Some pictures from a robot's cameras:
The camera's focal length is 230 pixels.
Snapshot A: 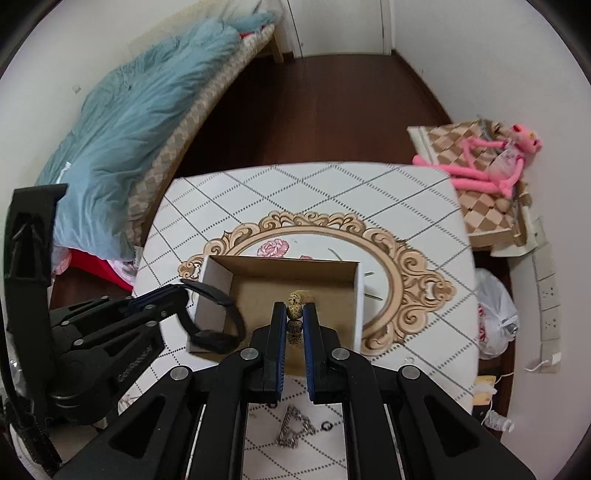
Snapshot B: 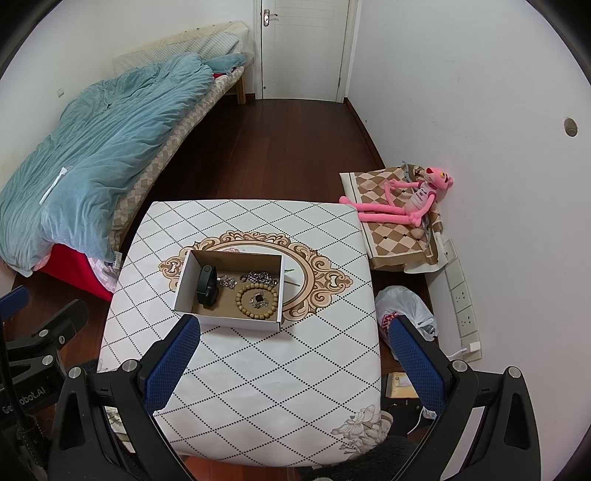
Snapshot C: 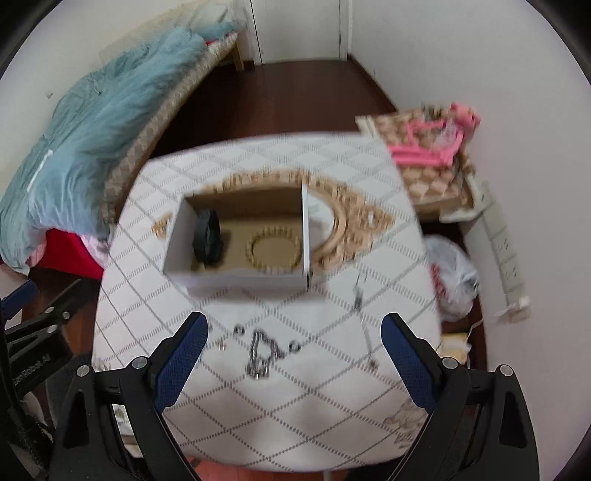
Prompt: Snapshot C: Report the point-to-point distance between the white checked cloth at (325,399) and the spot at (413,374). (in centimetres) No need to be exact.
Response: 21 centimeters

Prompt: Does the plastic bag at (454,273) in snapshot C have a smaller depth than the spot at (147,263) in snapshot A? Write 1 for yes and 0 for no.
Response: 0

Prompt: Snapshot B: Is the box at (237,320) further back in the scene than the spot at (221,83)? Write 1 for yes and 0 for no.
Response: 0

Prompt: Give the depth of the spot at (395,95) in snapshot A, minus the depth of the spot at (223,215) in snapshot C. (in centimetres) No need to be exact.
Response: 76 centimeters

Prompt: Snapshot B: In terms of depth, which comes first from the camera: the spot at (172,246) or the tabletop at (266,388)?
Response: The tabletop at (266,388)

